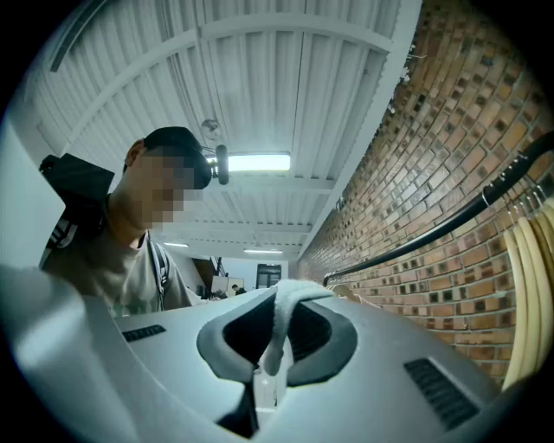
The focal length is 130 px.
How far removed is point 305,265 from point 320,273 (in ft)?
4.097

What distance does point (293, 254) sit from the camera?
14.952 feet

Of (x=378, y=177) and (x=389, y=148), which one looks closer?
(x=389, y=148)

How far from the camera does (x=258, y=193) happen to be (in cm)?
217.7

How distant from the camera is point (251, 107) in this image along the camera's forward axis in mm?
1001

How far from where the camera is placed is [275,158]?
109.7 centimetres

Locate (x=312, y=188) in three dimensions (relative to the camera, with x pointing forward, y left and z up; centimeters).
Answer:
(178.4, -45.4, 52.1)

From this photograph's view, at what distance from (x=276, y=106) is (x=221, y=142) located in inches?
29.62

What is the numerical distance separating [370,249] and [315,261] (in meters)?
1.648

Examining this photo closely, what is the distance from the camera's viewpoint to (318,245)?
234.3 cm

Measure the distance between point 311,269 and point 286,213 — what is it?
1343 mm

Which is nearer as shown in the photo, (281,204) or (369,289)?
(369,289)

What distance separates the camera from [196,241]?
451.9 cm

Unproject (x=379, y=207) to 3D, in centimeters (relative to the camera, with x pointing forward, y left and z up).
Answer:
(80.3, -70.5, 12.7)

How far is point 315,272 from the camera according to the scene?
238.7 centimetres

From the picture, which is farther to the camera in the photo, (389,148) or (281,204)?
(281,204)

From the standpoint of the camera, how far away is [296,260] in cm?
454.1
